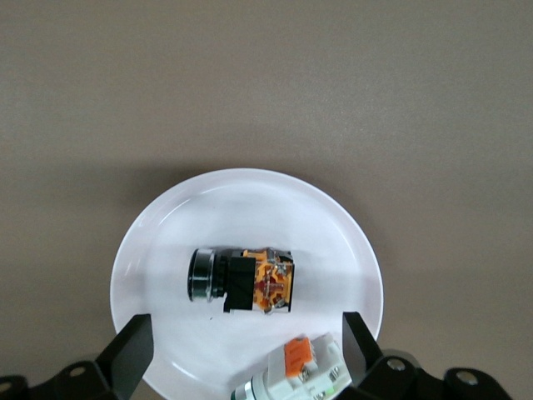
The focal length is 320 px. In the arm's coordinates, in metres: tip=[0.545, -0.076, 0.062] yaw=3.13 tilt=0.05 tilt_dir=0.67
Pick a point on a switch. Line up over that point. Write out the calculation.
Switch: pixel (241, 281)
Going straight down, the gripper lands at: (252, 288)
Error right in the image ≈ -0.006 m
Error up in the image ≈ 0.004 m
Image right, in the arm's axes = (cos(yaw), sin(yaw)) = (cos(3.13), sin(3.13)) = (-1.000, 0.012)
Image up, in the arm's axes = (-sin(yaw), cos(yaw)) = (-0.012, -1.000)
Move = error right × image right + error up × image up = -0.006 × (-1.000, 0.012) + 0.004 × (-0.012, -1.000) = (0.006, -0.004) m
New position = tip + move = (0.545, -0.076) + (0.006, -0.004) = (0.551, -0.080) m
Distance to move = √(0.006² + (-0.004)²) = 0.007 m
Lined up before moving (within 0.02 m)? 0.007 < 0.02, so yes
